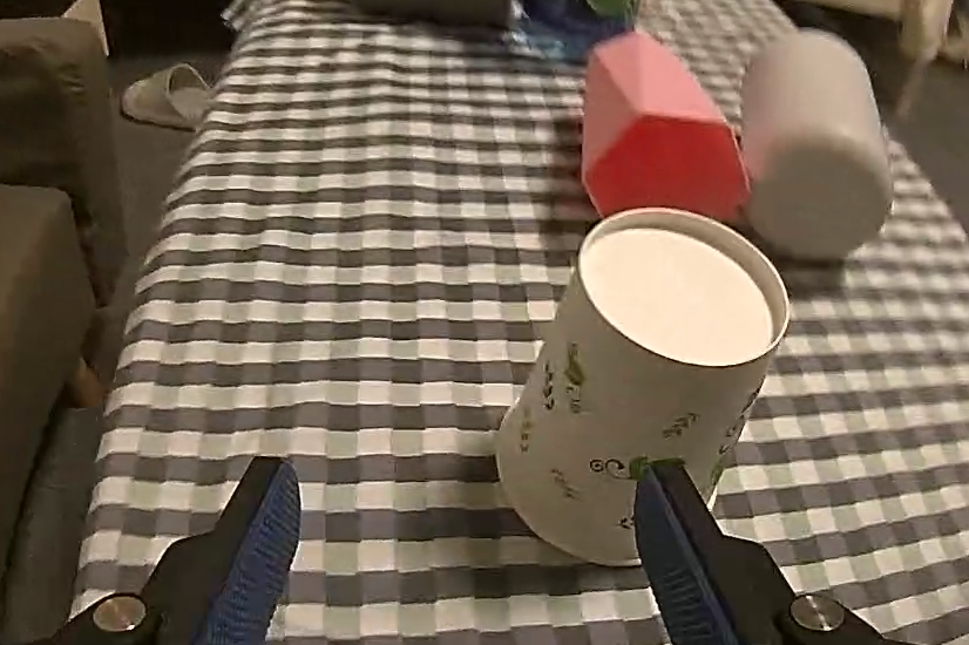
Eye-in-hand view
The paper cup @ 670,320 has a width of 53 mm.
The distance from the camera to the paper cup @ 670,320 comes out to 155 mm.
